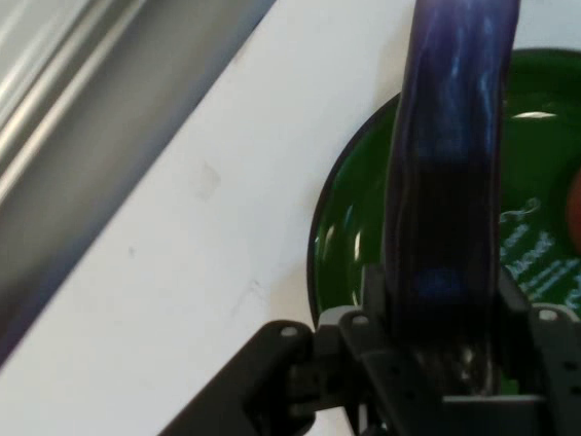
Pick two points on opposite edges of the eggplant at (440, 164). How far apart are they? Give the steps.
Actual size ≈ 2.7 cm
Edge pixels: (390, 161), (499, 169)
Size in pixels = √((499 - 390)² + (169 - 161)²) = 109 px
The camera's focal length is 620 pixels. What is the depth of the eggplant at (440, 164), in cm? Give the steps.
Depth = focal length × actual size / size in pixels = 620 × 2.7 / 109 = 15.4 cm
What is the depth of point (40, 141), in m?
0.441
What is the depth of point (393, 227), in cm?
16.2
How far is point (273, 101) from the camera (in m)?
0.391
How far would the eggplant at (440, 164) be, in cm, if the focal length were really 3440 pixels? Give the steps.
Depth = focal length × actual size / size in pixels = 3440 × 2.7 / 109 = 85.2 cm
